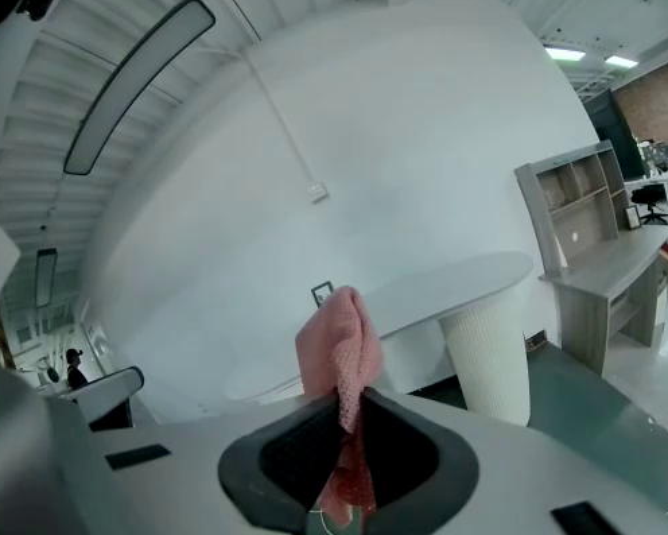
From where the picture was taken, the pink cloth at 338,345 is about 11.4 cm away.
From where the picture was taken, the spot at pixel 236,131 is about 106.2 cm away.
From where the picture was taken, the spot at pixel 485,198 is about 85.3 cm away.
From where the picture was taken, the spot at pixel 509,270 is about 46.6 cm away.
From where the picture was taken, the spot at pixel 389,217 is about 96.0 cm away.
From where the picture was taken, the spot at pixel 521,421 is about 49.1 cm away.
